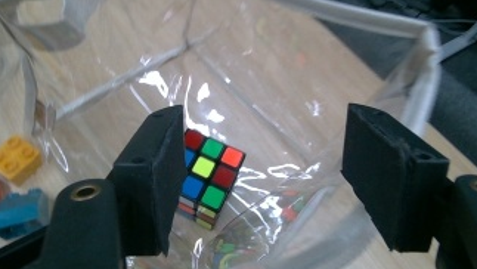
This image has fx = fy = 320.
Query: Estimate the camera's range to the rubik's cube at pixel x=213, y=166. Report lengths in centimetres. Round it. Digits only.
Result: 26
